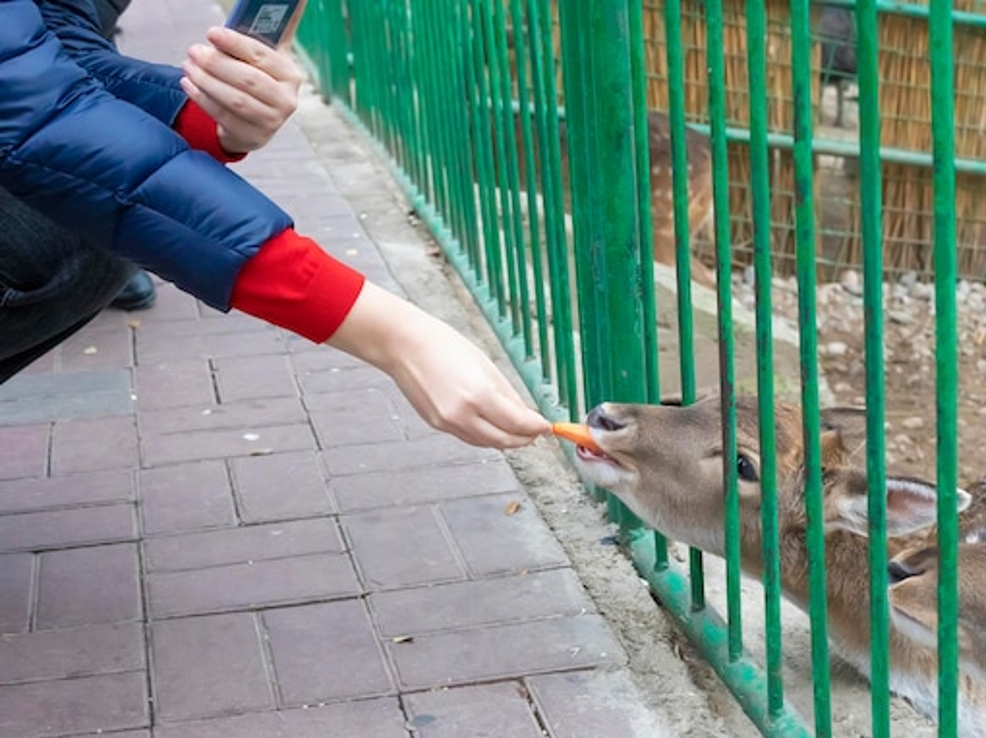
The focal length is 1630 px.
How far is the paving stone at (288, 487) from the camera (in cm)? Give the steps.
Opposite edges: (235, 492), (325, 481)
Real size ≈ 25.3 cm
Size in the image = √((325 - 235)² + (492 - 481)²) = 91 px
Depth = focal length × real size / size in the image = 1630 × 25.3 / 91 = 453.2 cm
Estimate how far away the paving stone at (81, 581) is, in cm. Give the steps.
Opposite edges: (37, 586), (138, 586)
Real size ≈ 24.5 cm
Size in the image = 138 - 37 = 101 px
Depth = focal length × real size / size in the image = 1630 × 24.5 / 101 = 395.4 cm
